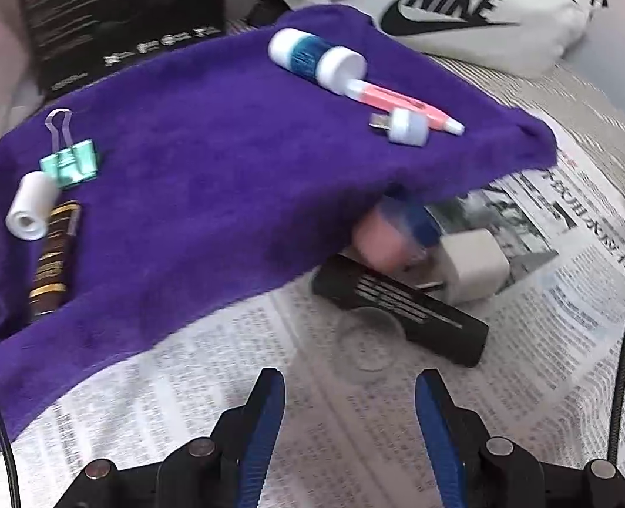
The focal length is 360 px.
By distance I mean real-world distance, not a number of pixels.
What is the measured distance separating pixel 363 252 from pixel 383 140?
9.8 centimetres

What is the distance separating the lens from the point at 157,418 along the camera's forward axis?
0.421 ft

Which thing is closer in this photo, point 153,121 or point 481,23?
point 153,121

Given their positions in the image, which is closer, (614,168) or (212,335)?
(212,335)

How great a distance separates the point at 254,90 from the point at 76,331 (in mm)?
213

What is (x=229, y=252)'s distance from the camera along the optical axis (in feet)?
0.45

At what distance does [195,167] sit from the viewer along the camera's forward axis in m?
0.20

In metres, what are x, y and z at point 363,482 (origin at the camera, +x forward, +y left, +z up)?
(0.113, -0.017, -0.084)

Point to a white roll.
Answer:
(30, 206)

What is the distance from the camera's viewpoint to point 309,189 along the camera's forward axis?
0.15m

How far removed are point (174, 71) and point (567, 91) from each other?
0.42m

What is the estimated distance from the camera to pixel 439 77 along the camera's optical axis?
0.23 meters

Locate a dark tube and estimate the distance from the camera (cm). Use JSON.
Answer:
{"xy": [53, 263], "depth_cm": 15.4}

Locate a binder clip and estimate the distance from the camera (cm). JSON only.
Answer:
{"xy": [71, 167], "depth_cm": 19.5}

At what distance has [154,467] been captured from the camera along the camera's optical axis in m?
0.07

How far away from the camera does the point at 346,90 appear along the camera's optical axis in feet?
0.81

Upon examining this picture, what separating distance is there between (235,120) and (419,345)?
18.6 cm

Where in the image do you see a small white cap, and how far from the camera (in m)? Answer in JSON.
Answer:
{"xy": [406, 128], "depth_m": 0.203}

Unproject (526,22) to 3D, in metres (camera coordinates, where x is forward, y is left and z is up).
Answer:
(0.264, -0.206, 0.244)

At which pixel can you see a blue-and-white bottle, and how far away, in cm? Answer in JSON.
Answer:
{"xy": [315, 58], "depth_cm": 23.7}

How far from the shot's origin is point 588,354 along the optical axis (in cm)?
13.5

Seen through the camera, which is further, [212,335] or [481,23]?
[481,23]

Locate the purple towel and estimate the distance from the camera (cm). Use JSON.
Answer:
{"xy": [215, 184], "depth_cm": 19.6}
